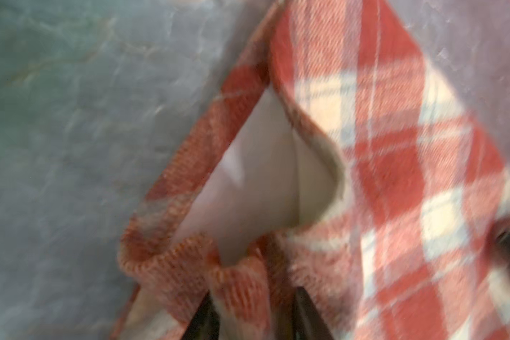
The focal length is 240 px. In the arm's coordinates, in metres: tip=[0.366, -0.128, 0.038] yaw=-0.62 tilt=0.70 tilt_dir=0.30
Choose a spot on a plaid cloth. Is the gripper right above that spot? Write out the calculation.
Plaid cloth: at (399, 272)
Going straight down, the gripper lands at: (254, 303)
Offset right in the image ≈ 0.112 m
Offset up in the image ≈ -0.010 m (as if seen from straight overhead; perspective puts the point's pixel above the landing spot)
Image right, in the arm's axes = (cos(yaw), sin(yaw)) = (cos(-0.62), sin(-0.62)) = (0.814, -0.581)
Image up, in the arm's axes = (-sin(yaw), cos(yaw)) = (0.581, 0.814)
Move = offset right * image right + offset up * image up = 0.112 * (0.814, -0.581) + (-0.010) * (0.581, 0.814) = (0.085, -0.073) m
Goal = tip + move = (0.366, -0.128) + (0.085, -0.073) = (0.451, -0.201) m
Length of the move = sqrt(0.085^2 + (-0.073)^2) = 0.112 m
Lined up (within 0.02 m)? 0.112 >= 0.02, so no
